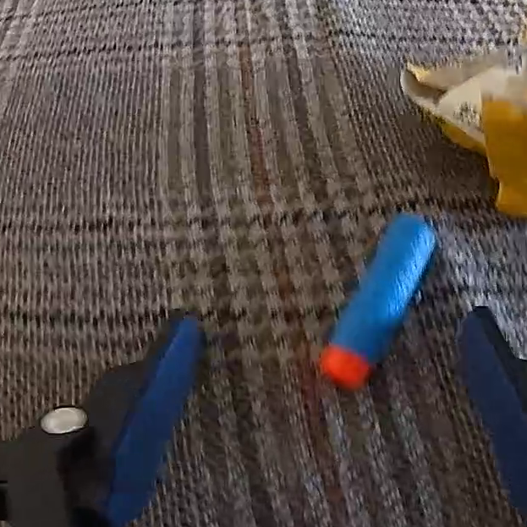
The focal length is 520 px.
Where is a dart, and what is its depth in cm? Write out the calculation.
Position in the image: (382, 302)
Edge pixels: (355, 287), (406, 315)
Size in the image = √((406 - 355)² + (315 - 287)²) = 58 px
True size ≈ 1.4 cm
Depth = focal length × true size / size in the image = 520 × 1.4 / 58 = 12.6 cm
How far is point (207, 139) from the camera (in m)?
0.157
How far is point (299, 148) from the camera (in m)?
0.159
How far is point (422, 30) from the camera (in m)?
0.199
